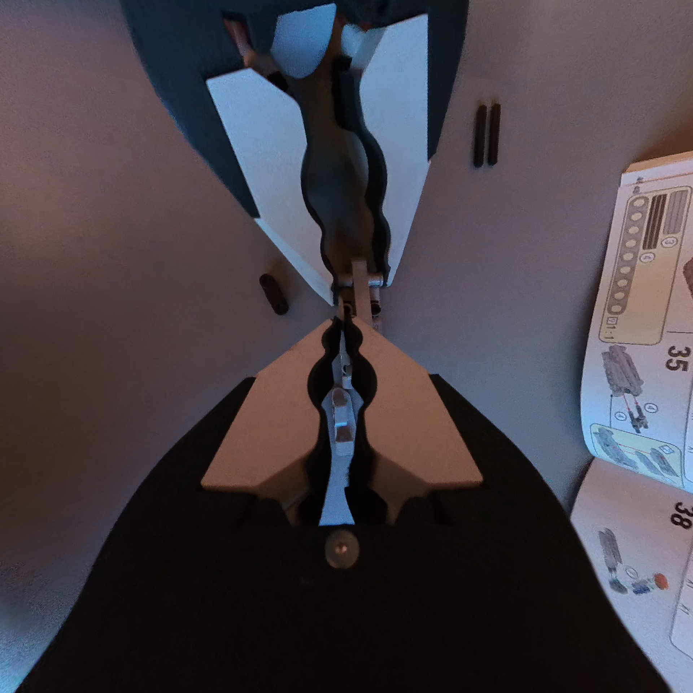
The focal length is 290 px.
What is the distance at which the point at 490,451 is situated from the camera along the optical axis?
71 mm

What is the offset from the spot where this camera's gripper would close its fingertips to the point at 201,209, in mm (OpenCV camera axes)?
(-76, -60, 2)

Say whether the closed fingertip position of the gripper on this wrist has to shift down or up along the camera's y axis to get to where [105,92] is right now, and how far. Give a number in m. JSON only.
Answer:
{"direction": "up", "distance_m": 0.114}

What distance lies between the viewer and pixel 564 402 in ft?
0.615

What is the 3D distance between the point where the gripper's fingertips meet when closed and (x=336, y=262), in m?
0.037

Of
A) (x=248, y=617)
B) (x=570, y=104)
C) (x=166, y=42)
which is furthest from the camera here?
(x=570, y=104)

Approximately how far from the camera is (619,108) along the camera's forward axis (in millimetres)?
173

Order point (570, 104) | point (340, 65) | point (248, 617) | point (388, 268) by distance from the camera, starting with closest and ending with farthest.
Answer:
point (248, 617) → point (340, 65) → point (388, 268) → point (570, 104)

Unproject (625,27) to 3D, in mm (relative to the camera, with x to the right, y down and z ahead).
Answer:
(162, -186, 169)

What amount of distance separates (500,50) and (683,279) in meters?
0.159

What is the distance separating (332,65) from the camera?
0.371 feet

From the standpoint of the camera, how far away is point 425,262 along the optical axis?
171 millimetres

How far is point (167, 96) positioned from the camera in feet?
0.268

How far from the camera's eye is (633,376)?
6.19 inches

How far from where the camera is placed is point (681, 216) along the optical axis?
15.8cm

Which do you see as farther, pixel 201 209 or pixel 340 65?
pixel 201 209

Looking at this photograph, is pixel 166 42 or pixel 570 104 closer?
pixel 166 42

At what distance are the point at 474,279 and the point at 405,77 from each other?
109 mm

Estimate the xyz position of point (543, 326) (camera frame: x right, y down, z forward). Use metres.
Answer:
(0.123, -0.013, 0.182)

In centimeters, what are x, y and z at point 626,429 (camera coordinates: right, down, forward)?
(15.5, 4.6, 16.1)

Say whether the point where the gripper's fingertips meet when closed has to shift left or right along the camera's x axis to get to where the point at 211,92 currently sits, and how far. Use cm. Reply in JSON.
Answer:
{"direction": "left", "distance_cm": 3.7}

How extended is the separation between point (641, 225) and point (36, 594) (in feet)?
1.326

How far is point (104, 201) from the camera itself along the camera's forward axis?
5.90 inches

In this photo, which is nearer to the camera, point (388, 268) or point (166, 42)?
point (166, 42)

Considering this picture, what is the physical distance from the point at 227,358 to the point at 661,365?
0.754 ft

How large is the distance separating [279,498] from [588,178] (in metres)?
0.238

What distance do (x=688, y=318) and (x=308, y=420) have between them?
0.646 ft
